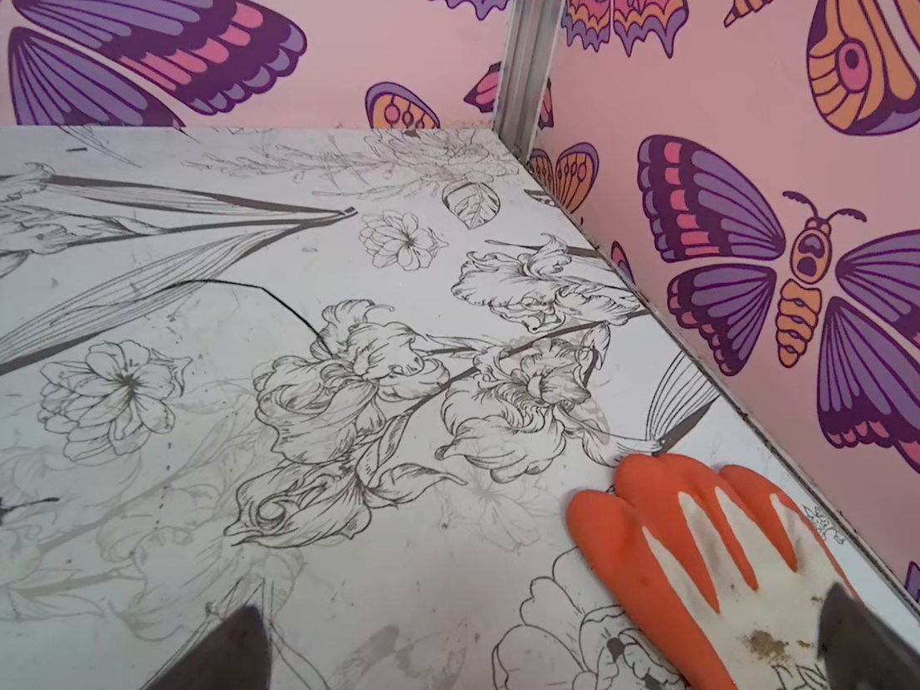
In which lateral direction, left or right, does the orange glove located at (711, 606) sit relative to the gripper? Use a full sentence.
Relative to my fingers, the orange glove located at (711, 606) is on my right.

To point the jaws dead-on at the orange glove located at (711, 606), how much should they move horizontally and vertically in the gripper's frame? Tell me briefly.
Move 6.5 cm right and 10.0 cm down.

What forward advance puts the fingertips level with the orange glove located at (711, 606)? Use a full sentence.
The gripper's remaining advance to be level with the orange glove located at (711, 606) is 8.2 cm.

